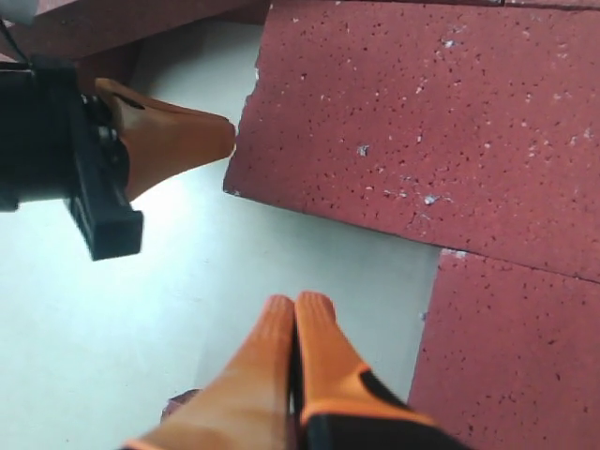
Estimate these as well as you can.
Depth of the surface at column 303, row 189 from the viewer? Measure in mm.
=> The camera is 247mm from the surface at column 303, row 189.
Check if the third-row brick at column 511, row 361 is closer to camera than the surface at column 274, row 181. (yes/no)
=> yes
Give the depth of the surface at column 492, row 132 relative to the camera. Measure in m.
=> 0.218m, roughly.
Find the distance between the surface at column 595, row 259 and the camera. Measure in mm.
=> I'd say 197mm.
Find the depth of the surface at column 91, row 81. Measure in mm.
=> About 331mm.
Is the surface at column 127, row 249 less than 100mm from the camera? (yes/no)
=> no
